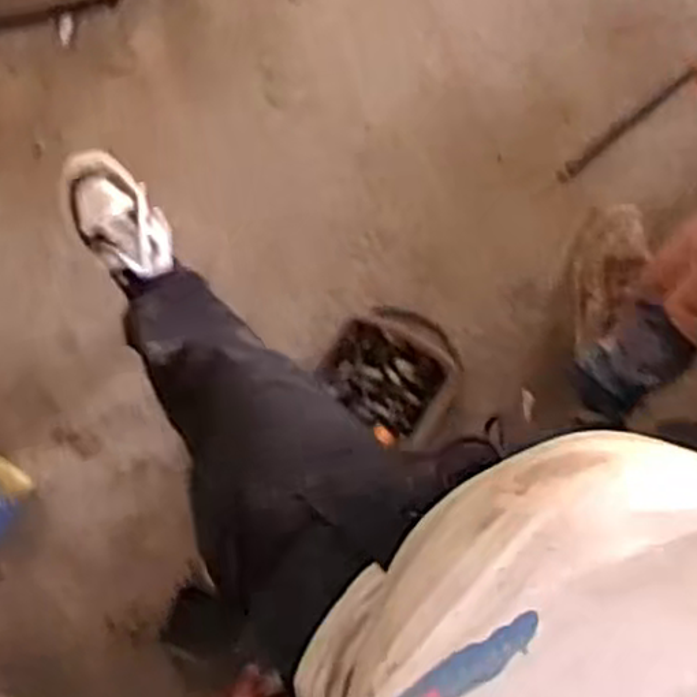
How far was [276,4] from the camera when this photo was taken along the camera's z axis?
1403mm

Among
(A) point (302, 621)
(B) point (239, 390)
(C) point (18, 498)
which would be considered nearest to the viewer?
(A) point (302, 621)

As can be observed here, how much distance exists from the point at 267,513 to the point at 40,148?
0.914 meters

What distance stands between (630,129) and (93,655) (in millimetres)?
1108

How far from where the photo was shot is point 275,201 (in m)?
1.447

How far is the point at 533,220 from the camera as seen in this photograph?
146.1 cm

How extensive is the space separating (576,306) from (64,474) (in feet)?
2.568

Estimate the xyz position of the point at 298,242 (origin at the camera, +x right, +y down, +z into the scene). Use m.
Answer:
(-0.074, -0.156, 1.450)

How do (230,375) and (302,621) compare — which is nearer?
(302,621)

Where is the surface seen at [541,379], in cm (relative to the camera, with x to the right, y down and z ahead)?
(28.0, 4.5, 145.2)

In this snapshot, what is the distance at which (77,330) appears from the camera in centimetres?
146.1

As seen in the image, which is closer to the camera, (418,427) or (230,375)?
(230,375)

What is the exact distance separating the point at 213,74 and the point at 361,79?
0.212 metres

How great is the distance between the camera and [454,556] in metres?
0.443

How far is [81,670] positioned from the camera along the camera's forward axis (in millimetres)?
1430

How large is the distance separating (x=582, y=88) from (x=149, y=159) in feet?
2.092

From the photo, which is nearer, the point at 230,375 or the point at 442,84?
the point at 230,375

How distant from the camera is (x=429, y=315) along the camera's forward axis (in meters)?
1.457

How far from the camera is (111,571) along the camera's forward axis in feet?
4.732

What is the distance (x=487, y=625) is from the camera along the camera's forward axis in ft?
1.215

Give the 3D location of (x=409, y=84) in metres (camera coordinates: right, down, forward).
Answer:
(0.086, -0.376, 1.414)

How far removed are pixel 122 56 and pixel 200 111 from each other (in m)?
0.135

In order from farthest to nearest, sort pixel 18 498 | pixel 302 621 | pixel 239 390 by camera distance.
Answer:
pixel 18 498 → pixel 239 390 → pixel 302 621
